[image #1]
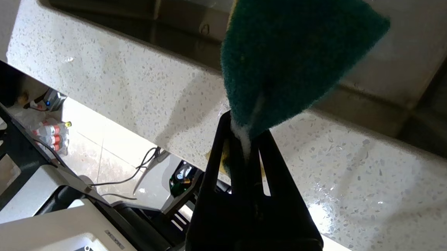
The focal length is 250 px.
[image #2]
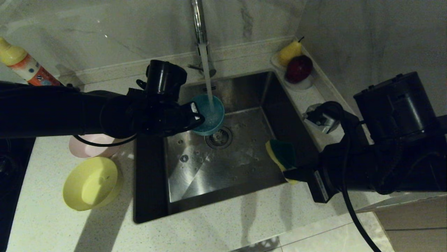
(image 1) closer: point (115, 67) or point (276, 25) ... Point (276, 25)
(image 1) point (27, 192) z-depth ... 406 mm
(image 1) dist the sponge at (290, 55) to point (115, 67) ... 245 mm
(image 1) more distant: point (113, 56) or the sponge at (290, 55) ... Point (113, 56)
